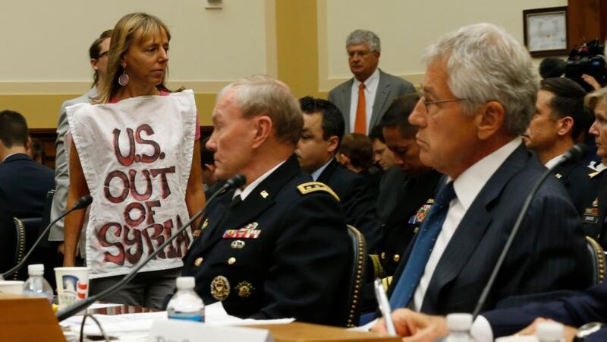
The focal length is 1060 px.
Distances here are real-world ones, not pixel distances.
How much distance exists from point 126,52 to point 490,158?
181cm

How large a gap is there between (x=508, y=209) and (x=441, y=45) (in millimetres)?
416

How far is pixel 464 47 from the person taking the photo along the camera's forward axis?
2.35 m

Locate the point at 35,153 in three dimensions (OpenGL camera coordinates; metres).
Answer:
(-1.88, 0.12, -7.45)

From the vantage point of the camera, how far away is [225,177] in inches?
120

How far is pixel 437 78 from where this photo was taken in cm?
241

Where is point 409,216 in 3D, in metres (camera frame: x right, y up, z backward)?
(0.40, -0.17, -4.02)

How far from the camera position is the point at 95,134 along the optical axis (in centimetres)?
371

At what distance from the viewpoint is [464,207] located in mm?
2385

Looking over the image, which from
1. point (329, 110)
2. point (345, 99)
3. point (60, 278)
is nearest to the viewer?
point (60, 278)

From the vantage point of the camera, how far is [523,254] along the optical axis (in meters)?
2.14

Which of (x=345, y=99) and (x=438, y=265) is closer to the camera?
(x=438, y=265)

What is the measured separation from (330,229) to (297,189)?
0.62 feet

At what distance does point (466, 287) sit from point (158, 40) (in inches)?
77.8

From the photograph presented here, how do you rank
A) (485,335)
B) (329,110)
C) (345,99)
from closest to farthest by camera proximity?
(485,335) → (329,110) → (345,99)

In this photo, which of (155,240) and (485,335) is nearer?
(485,335)

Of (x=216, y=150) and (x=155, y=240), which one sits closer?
(x=216, y=150)

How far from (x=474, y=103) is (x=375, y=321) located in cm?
53

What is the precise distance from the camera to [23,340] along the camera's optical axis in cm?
204

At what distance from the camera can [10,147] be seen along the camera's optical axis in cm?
582

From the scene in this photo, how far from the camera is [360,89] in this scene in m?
7.87

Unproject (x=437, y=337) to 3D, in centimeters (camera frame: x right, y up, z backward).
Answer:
(25, -31, -200)

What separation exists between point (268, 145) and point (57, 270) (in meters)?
0.68
